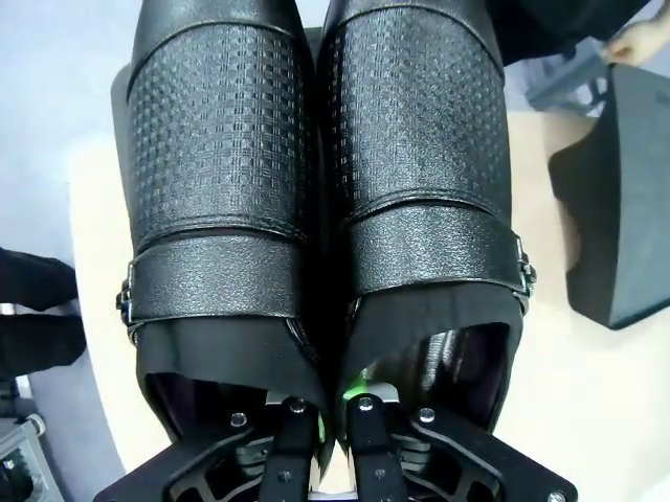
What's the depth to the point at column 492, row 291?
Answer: 4.1 in
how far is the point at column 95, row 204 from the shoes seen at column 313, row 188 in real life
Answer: 10.8 in
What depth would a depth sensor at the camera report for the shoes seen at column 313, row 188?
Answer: 4.9 in
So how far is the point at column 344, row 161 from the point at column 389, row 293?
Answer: 1.8 in
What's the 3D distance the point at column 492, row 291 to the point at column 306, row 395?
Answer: 2.4 in
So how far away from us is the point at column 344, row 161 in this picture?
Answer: 4.7 in
